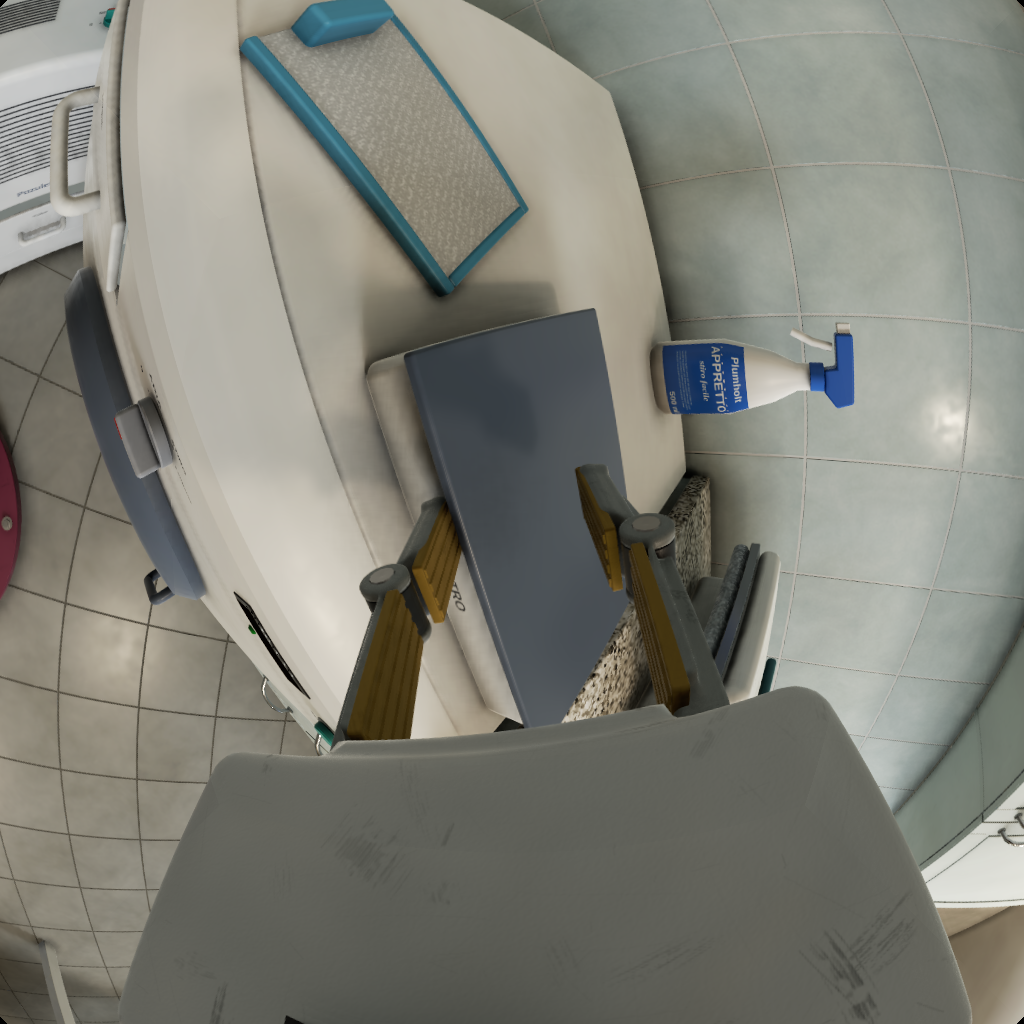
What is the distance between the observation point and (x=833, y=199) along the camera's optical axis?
337 mm

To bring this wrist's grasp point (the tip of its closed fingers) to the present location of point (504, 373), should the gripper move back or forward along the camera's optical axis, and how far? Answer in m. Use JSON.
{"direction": "forward", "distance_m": 0.020}

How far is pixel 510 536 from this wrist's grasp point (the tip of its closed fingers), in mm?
31

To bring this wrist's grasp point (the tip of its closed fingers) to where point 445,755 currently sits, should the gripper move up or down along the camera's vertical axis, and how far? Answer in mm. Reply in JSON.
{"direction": "down", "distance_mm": 28}

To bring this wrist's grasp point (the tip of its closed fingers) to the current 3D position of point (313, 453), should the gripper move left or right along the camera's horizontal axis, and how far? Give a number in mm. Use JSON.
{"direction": "left", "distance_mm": 90}

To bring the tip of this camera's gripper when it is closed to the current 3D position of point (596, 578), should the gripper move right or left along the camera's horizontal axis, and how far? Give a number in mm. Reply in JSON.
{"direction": "right", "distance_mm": 56}

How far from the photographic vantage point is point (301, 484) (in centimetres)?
17.5

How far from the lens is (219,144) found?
108 mm

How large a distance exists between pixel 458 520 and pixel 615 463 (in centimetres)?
17.4

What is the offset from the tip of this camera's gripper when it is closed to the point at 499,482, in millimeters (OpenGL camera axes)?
(-8, 18, -21)

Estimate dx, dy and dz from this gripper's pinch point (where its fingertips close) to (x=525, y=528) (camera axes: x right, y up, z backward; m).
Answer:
(0.004, -0.003, -0.041)

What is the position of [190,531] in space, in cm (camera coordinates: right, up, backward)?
(-23.9, -1.4, -26.1)

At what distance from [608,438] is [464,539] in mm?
163

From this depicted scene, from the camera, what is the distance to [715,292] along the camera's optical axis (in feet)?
1.650

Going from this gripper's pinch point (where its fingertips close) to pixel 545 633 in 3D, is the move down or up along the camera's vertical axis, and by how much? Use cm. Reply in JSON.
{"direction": "down", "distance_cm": 6.3}

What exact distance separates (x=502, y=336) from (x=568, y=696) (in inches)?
8.78

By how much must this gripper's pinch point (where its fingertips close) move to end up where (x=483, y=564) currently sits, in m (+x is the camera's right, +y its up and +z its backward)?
(-0.015, -0.018, -0.014)

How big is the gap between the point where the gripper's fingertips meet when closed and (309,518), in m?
0.093

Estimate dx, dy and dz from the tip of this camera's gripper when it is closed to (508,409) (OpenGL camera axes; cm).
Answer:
(-0.4, 5.2, -2.4)

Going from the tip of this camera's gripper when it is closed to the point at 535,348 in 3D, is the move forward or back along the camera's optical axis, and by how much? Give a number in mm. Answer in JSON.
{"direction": "forward", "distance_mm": 41}
